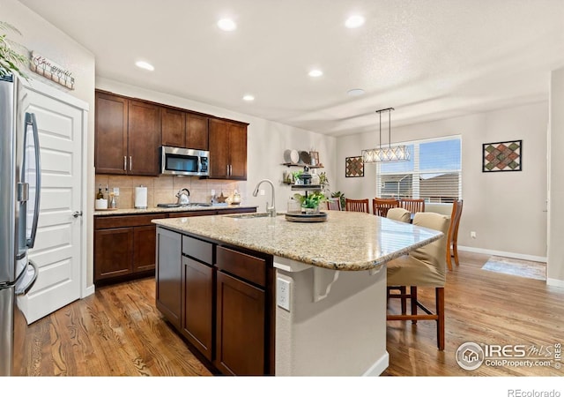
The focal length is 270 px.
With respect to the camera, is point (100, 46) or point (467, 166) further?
point (467, 166)

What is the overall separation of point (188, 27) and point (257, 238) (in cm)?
210

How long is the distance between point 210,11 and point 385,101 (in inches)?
120

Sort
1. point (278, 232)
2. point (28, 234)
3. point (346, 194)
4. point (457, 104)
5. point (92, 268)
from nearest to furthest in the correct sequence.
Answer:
1. point (278, 232)
2. point (28, 234)
3. point (92, 268)
4. point (457, 104)
5. point (346, 194)

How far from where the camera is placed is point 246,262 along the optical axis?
54.2 inches

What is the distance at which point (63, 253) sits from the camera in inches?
104

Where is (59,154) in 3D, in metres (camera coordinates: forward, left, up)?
(2.56, 2.10, 0.41)

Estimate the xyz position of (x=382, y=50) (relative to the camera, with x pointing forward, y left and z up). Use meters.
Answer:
(2.77, -1.03, 1.51)

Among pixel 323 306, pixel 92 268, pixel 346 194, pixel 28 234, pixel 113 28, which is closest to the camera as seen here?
pixel 323 306

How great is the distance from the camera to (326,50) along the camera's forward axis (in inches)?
109

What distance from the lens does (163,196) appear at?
4.12 meters

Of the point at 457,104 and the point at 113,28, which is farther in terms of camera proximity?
the point at 457,104

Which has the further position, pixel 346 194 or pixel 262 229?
pixel 346 194

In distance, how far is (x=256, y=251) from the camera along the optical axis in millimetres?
1355

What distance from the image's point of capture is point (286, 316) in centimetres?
117

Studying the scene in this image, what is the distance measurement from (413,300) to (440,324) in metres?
0.26

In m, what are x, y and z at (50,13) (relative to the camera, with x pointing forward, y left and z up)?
(2.27, 1.93, 1.54)

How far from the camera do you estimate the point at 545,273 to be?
3.68 m

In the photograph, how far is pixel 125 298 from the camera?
2.83 meters

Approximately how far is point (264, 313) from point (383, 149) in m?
3.95

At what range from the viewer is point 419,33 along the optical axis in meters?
2.44

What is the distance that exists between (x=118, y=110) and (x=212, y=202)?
1950 millimetres

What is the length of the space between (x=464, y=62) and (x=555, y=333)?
2687mm
